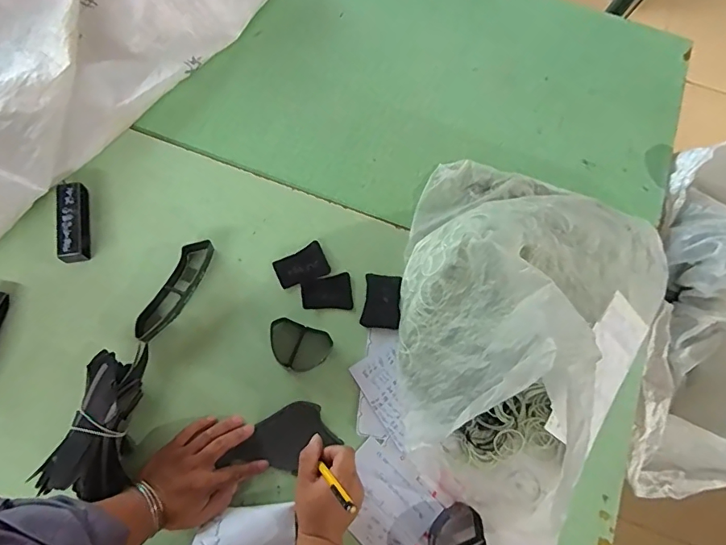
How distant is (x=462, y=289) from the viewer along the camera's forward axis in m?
0.59

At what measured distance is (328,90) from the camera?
76.9cm

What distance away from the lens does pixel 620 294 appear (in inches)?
25.34

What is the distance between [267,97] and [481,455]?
2.048ft

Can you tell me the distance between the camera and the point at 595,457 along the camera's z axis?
648 millimetres

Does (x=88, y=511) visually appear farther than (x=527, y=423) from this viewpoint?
No

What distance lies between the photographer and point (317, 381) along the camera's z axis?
2.054 ft

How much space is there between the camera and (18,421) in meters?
0.58

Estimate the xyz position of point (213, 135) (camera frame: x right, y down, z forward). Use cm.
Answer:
(-23.9, -21.7, 72.6)

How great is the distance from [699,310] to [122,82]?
0.95 meters

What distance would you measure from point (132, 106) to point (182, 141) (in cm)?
8.7

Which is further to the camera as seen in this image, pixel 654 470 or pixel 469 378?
pixel 654 470

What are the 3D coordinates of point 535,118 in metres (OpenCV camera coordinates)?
(0.281, -0.253, 0.796)

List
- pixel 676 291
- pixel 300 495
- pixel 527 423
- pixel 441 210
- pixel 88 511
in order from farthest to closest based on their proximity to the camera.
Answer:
1. pixel 676 291
2. pixel 441 210
3. pixel 527 423
4. pixel 300 495
5. pixel 88 511

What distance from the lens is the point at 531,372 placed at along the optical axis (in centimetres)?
47.2

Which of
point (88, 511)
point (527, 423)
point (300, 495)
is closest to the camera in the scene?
point (88, 511)

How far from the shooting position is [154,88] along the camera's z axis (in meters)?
0.71

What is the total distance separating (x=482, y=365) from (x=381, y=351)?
0.510 ft

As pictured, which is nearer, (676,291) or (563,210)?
(563,210)

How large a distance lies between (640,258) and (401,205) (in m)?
0.34

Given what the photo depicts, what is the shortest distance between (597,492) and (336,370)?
1.228ft

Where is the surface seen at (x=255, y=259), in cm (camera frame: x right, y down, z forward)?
(-15.8, -1.9, 66.9)

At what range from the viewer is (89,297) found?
24.82 inches
